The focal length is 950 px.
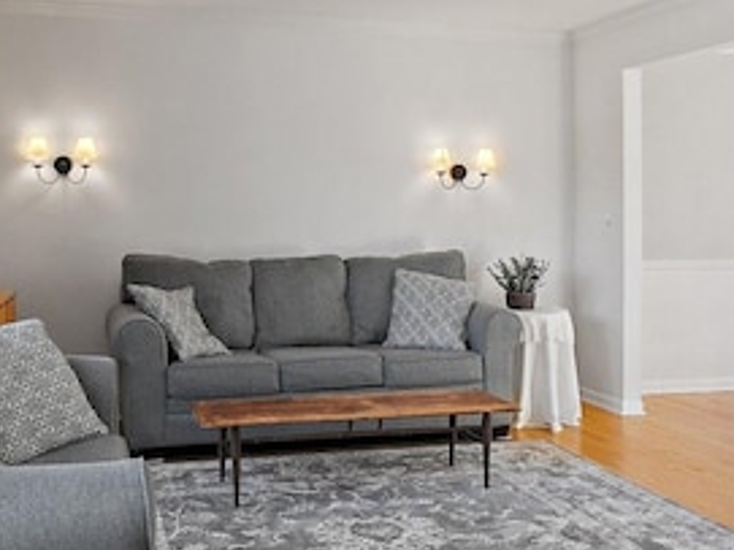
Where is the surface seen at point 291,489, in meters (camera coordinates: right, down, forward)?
(-0.34, 0.93, 4.21)

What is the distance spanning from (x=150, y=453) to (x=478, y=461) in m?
1.66

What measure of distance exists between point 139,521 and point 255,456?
3005 mm

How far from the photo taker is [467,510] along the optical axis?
3930 mm

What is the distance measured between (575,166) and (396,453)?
2.61m

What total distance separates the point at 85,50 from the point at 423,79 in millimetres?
2157

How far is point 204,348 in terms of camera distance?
4.99 meters

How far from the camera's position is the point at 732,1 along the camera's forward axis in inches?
193

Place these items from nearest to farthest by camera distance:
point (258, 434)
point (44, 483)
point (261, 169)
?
point (44, 483)
point (258, 434)
point (261, 169)

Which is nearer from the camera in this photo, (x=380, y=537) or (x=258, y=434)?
(x=380, y=537)

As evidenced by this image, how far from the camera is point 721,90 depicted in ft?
22.1

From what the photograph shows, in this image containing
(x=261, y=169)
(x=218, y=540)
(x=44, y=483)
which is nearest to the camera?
(x=44, y=483)

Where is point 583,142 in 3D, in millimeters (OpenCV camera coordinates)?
(1434, -893, 6343)

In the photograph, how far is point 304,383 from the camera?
4.97 m

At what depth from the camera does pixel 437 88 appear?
243 inches

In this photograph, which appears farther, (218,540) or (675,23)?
(675,23)

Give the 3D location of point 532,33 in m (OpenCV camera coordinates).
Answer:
(1.11, -1.63, 6.36)

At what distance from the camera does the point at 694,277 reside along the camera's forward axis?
6.71m

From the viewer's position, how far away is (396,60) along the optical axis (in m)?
6.08

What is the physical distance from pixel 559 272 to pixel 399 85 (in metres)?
1.68

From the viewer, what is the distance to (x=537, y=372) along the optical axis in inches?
222

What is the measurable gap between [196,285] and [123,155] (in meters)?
0.94
